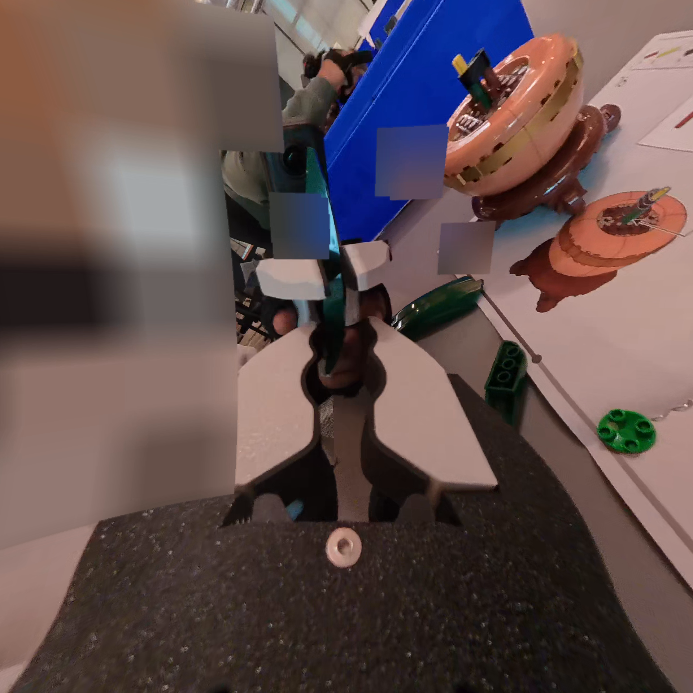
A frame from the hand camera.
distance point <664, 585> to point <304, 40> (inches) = 269.4
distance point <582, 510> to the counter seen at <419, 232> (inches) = 10.8
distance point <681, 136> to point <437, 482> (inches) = 8.5
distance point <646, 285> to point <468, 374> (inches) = 3.5
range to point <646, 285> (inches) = 5.0
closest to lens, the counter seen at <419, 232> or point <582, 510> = point <582, 510>
